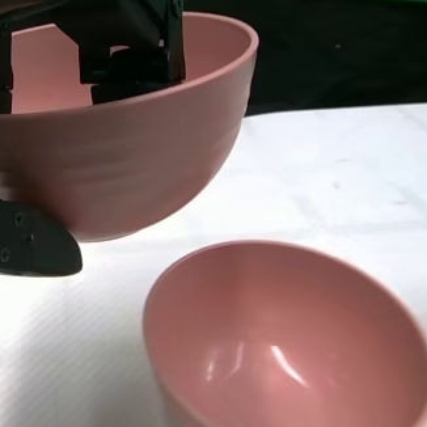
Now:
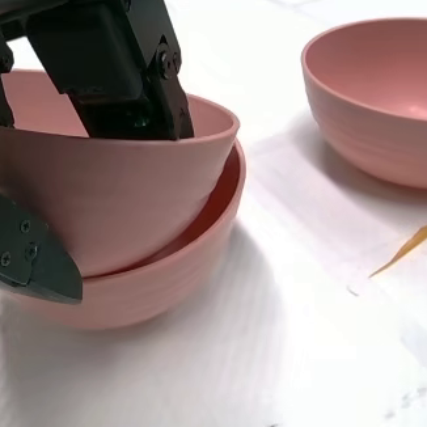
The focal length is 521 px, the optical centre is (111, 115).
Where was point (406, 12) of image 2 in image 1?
out of view
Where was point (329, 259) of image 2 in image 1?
out of view
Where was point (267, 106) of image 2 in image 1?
out of view
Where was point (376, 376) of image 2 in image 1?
out of view
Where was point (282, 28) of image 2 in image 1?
out of view
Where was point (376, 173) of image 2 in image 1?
out of view
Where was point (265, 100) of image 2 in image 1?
out of view
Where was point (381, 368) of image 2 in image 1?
out of view
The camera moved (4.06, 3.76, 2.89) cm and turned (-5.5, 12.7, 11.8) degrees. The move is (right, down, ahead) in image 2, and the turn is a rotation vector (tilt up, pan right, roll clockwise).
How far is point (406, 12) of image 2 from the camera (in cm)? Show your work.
In image 1: out of view, so can't triangulate
Estimated depth ≈ 45.8 cm
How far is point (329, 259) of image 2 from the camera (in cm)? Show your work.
In image 1: out of view, so can't triangulate
Estimated depth ≈ 23.1 cm
